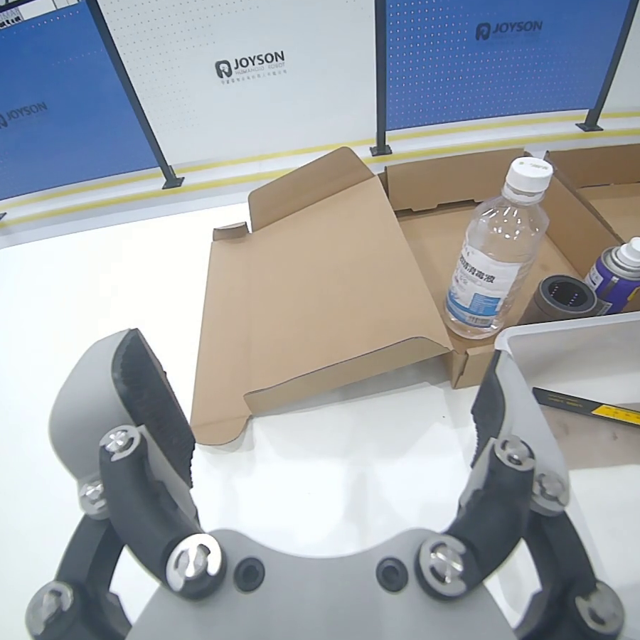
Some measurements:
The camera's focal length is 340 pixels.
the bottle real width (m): 0.063
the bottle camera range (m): 0.289
